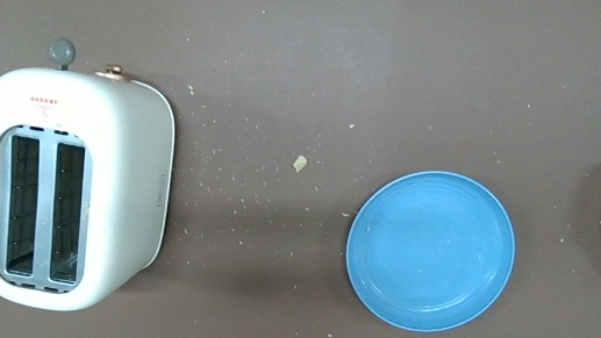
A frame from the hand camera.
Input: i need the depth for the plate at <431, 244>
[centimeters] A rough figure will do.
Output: 55 centimeters
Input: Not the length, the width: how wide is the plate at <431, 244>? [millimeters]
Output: 198 millimeters
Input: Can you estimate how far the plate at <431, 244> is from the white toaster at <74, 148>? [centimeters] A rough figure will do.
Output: 41 centimeters
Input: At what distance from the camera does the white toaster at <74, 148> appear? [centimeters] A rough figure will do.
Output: 42 centimeters
